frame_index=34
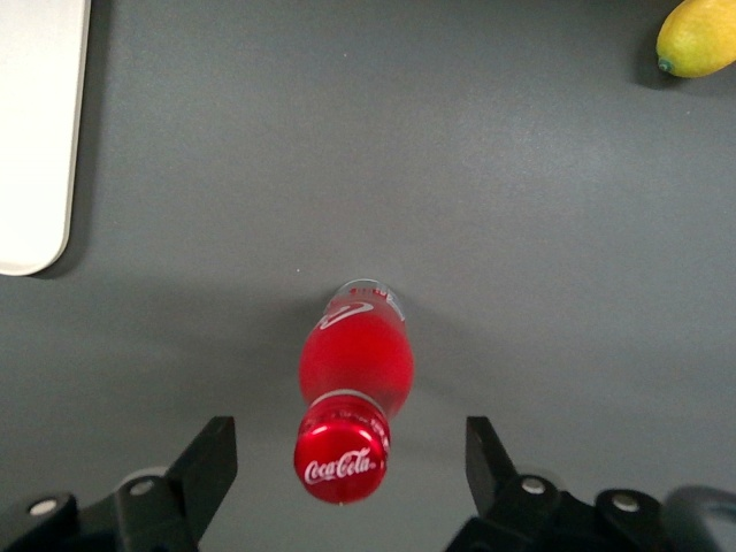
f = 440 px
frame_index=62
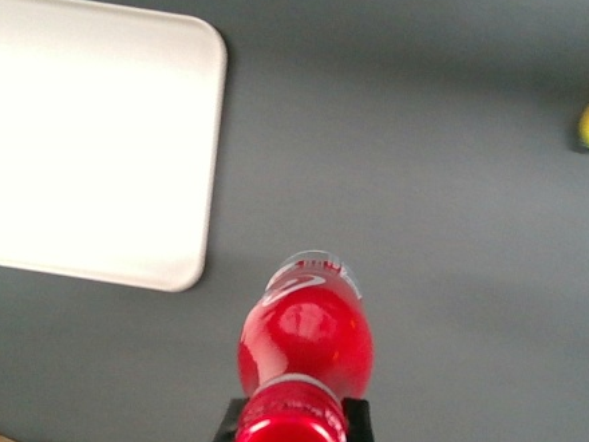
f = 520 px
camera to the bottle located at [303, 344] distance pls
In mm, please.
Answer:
approximately 168 millimetres
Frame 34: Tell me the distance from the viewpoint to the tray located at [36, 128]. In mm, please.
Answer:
approximately 283 millimetres
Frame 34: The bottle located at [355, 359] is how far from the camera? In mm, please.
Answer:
approximately 176 millimetres
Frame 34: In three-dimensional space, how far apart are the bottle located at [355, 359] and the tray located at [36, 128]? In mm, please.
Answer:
approximately 269 millimetres
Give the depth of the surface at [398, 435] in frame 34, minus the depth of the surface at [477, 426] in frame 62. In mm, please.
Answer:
-221 millimetres
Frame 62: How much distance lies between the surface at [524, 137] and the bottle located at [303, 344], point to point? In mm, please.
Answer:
approximately 421 millimetres
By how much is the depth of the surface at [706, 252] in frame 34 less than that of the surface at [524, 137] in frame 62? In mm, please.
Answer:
195 millimetres
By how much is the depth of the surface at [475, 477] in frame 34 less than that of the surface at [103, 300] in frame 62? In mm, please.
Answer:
420 millimetres
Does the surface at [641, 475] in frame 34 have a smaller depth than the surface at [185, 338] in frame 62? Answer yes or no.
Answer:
yes
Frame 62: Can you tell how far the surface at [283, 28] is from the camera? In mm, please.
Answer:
approximately 502 millimetres
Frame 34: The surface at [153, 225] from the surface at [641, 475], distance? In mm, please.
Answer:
approximately 393 millimetres
